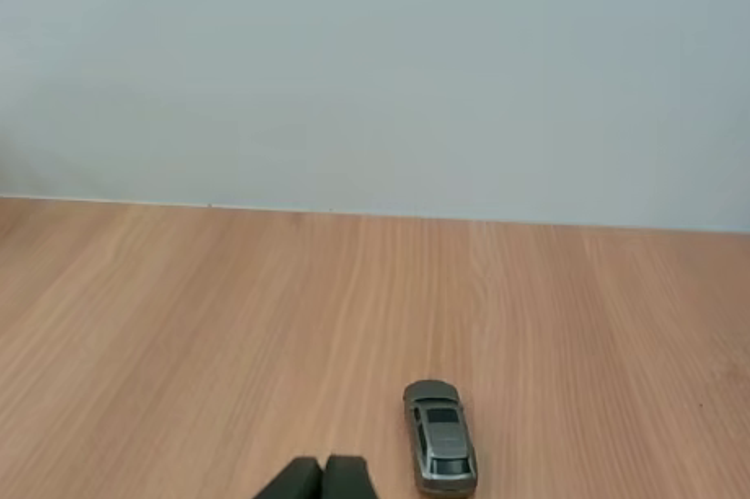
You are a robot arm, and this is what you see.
I need the width of the car. Answer in meters.
Answer: 0.025 m.
